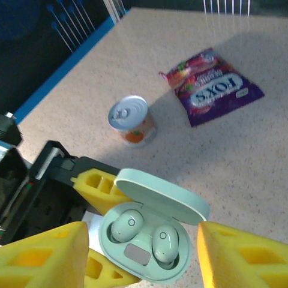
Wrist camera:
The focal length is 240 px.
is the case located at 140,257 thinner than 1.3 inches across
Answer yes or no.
No

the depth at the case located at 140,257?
13.5 centimeters

